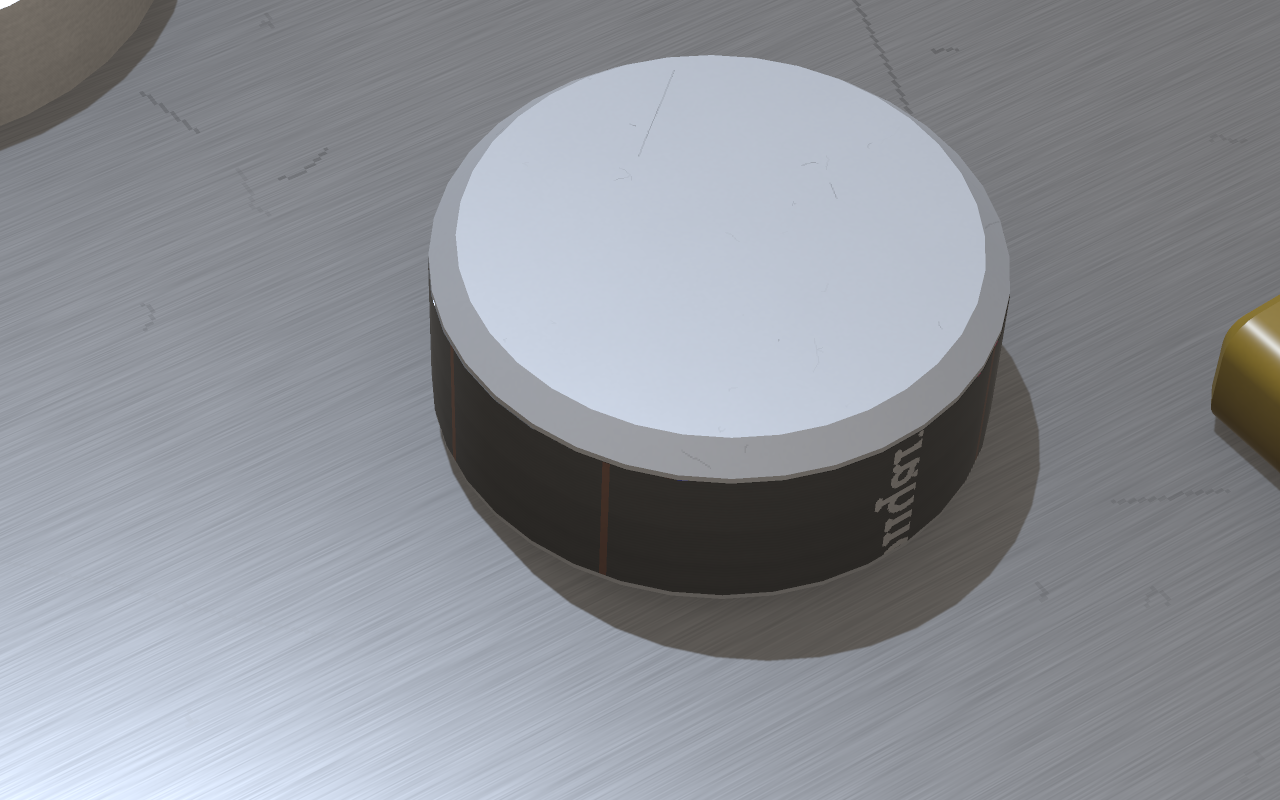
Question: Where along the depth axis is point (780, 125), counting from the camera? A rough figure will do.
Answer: 19 inches.

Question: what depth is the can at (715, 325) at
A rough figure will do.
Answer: 18 inches.

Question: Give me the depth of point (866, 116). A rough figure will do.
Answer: 19 inches.

